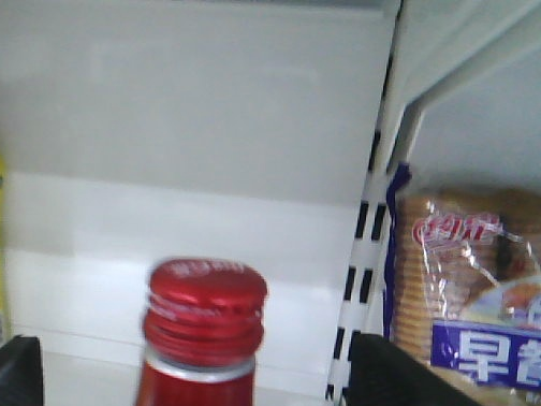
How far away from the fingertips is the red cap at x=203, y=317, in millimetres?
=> 19
